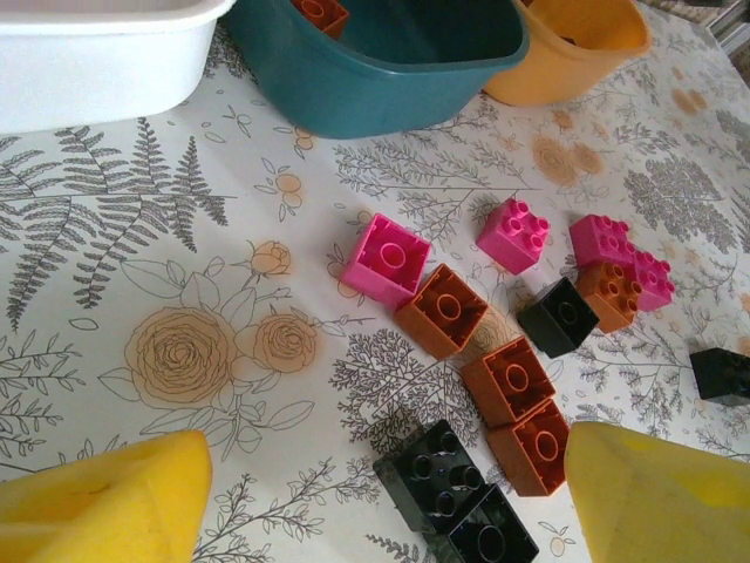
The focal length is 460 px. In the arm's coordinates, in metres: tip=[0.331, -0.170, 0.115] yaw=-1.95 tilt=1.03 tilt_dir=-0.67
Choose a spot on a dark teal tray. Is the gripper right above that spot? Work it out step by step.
Dark teal tray: pixel (472, 41)
Where the gripper would land: (275, 490)
Gap right in the image: about 0.088 m
Gap up in the image: about 0.263 m
Image right, in the arm's axes = (cos(yaw), sin(yaw)) = (cos(-1.95), sin(-1.95)) = (-0.370, -0.929)
Image up, in the arm's axes = (-sin(yaw), cos(yaw)) = (0.929, -0.370)
Move = gap right * image right + gap up * image up = 0.088 * (-0.370, -0.929) + 0.263 * (0.929, -0.370) = (0.212, -0.179) m
New position = tip + move = (0.331, -0.170) + (0.212, -0.179) = (0.543, -0.349) m
Length of the move = sqrt(0.212^2 + (-0.179)^2) = 0.277 m
Lined up (within 0.02 m)? 0.277 >= 0.02, so no
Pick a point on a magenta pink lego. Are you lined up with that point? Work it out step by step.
Magenta pink lego: pixel (513, 235)
Where the gripper would land: (275, 490)
Gap right in the image: about 0.114 m
Gap up in the image: about 0.133 m
Image right, in the arm's axes = (cos(yaw), sin(yaw)) = (cos(-1.95), sin(-1.95)) = (-0.370, -0.929)
Image up, in the arm's axes = (-sin(yaw), cos(yaw)) = (0.929, -0.370)
Move = gap right * image right + gap up * image up = 0.114 * (-0.370, -0.929) + 0.133 * (0.929, -0.370) = (0.081, -0.155) m
New position = tip + move = (0.331, -0.170) + (0.081, -0.155) = (0.412, -0.325) m
Length of the move = sqrt(0.081^2 + (-0.155)^2) = 0.175 m
Lined up (within 0.02 m)? 0.175 >= 0.02, so no
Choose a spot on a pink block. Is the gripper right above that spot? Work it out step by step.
Pink block: pixel (383, 270)
Where the gripper would land: (275, 490)
Gap right in the image: about 0.035 m
Gap up in the image: about 0.093 m
Image right, in the arm's axes = (cos(yaw), sin(yaw)) = (cos(-1.95), sin(-1.95)) = (-0.370, -0.929)
Image up, in the arm's axes = (-sin(yaw), cos(yaw)) = (0.929, -0.370)
Move = gap right * image right + gap up * image up = 0.035 * (-0.370, -0.929) + 0.093 * (0.929, -0.370) = (0.073, -0.067) m
New position = tip + move = (0.331, -0.170) + (0.073, -0.067) = (0.404, -0.237) m
Length of the move = sqrt(0.073^2 + (-0.067)^2) = 0.099 m
Lined up (within 0.02 m)? 0.099 >= 0.02, so no
